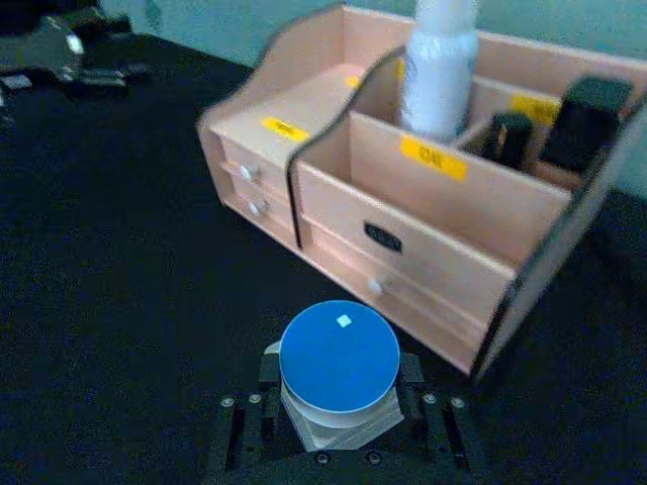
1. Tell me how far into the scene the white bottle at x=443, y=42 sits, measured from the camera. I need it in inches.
Somewhere near 9.2 in.
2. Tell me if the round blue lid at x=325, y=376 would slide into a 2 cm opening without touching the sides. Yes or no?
No.
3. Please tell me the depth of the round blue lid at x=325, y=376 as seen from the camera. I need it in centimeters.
Close to 14.8 cm.
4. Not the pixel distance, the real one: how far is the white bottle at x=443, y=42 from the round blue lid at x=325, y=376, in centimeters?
Approximately 20.2 cm.
